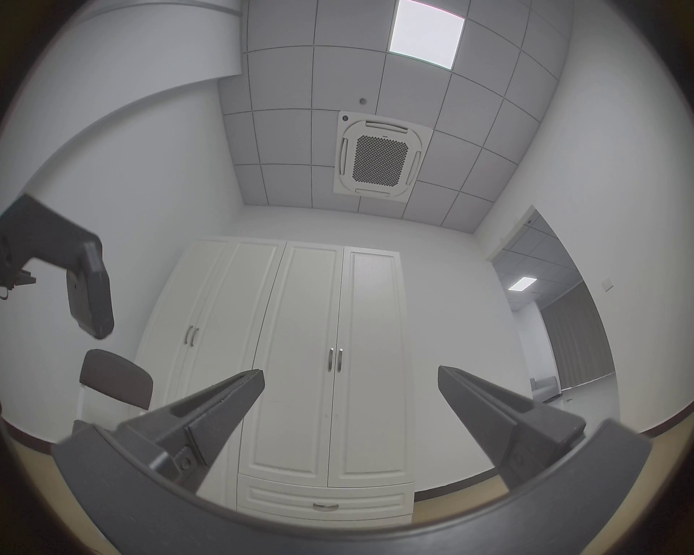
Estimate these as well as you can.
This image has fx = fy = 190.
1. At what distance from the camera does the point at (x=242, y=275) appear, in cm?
Around 106.5 cm.
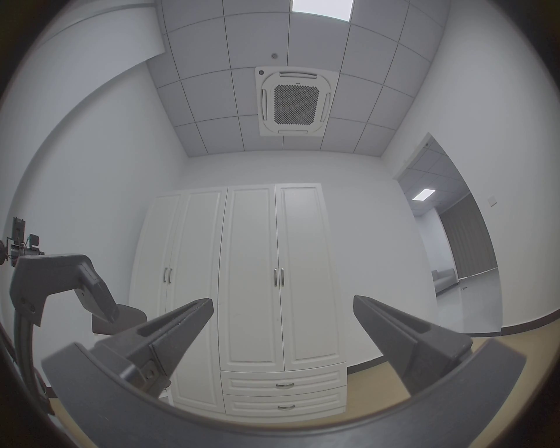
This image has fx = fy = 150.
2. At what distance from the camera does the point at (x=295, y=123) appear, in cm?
Around 180.7 cm.
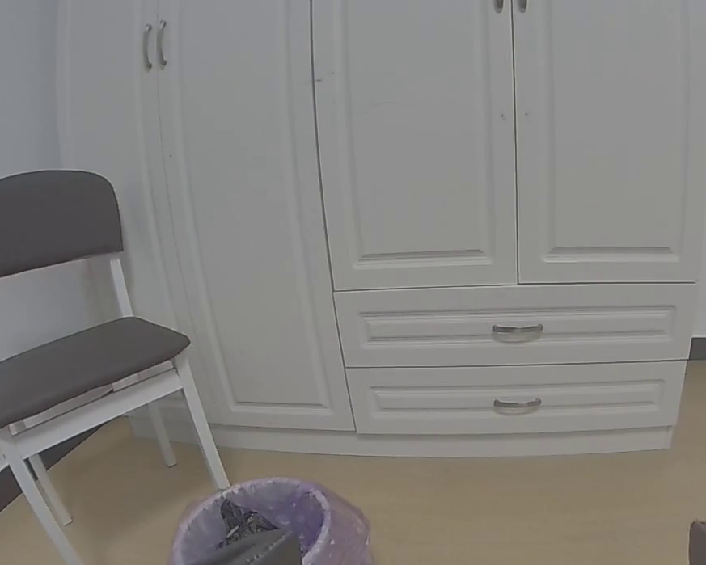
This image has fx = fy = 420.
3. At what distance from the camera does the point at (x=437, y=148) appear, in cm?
Around 80.2 cm.
